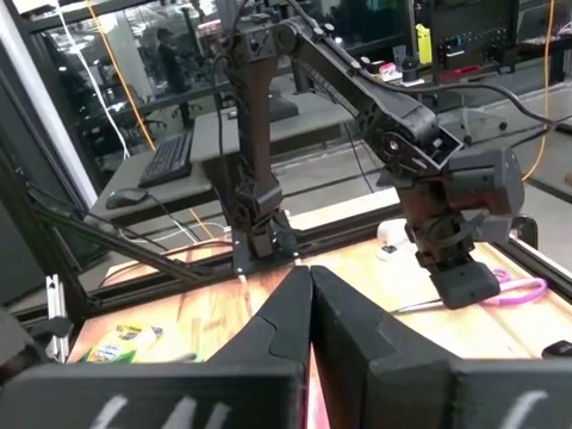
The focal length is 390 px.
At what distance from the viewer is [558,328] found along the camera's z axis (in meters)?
0.464

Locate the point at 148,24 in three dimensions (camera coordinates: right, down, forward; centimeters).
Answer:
(-120.1, -165.7, 330.2)

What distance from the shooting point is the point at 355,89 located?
0.457 meters

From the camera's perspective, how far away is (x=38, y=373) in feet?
0.110

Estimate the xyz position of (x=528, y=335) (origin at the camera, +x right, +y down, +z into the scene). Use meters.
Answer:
(0.292, 0.146, 0.466)

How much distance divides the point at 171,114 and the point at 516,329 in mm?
3488

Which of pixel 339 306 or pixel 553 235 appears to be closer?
pixel 339 306

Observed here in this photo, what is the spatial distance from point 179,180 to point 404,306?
0.777 meters

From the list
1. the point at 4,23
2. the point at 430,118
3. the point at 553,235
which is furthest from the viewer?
the point at 4,23

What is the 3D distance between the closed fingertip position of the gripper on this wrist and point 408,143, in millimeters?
358

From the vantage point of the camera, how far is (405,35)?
3381 millimetres

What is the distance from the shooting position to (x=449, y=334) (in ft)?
1.621

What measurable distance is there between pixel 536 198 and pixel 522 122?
4.718ft

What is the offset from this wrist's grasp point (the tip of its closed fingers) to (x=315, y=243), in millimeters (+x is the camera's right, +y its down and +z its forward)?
(48, 37, 633)

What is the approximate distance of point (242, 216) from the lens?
0.686 meters

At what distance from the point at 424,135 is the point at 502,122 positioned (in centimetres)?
356.9

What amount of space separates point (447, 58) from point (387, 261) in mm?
1927

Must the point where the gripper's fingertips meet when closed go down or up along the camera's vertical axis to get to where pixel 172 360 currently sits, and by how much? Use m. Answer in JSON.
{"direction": "down", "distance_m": 0.197}

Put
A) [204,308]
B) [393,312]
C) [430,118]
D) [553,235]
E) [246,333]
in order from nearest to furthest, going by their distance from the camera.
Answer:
1. [246,333]
2. [430,118]
3. [393,312]
4. [204,308]
5. [553,235]

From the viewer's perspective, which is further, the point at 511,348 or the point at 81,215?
the point at 81,215

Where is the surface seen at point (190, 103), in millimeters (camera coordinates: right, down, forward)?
(-879, -1020, 3495)

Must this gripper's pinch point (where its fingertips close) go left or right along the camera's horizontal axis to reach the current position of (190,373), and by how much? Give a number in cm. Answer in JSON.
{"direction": "left", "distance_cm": 1.6}

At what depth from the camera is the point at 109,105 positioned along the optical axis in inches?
135.88

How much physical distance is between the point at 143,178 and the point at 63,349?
0.649 m

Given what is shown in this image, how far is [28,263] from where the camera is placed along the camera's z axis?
272.5cm

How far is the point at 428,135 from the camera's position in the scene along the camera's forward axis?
429mm

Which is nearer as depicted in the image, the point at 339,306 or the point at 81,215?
the point at 339,306
